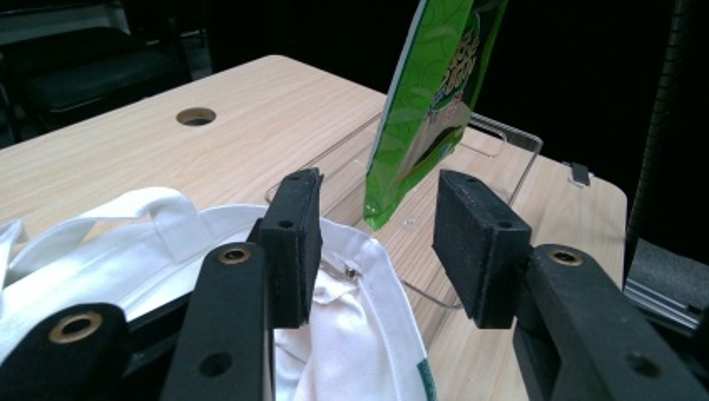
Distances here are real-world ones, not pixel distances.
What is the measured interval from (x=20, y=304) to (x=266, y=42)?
1.460 m

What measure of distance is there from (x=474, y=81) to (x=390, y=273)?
0.122 metres

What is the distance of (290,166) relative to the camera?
0.421 m

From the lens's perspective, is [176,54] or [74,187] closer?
[74,187]

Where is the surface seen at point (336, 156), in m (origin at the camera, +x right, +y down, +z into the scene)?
(-0.022, -0.054, 0.446)

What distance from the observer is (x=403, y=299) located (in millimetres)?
190

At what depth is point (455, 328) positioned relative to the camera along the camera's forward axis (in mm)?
291

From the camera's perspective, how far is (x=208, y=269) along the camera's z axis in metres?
0.069

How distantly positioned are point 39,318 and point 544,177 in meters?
0.493

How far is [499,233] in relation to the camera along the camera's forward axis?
7.8 centimetres

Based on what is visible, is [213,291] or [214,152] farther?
[214,152]

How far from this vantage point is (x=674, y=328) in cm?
6.7

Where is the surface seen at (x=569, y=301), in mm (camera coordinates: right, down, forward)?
(37, 17, 62)

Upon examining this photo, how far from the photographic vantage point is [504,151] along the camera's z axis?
492 millimetres

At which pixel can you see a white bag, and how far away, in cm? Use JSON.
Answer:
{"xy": [107, 251], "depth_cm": 19.8}

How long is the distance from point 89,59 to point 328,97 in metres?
0.814

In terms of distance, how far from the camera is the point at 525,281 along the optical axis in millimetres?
76
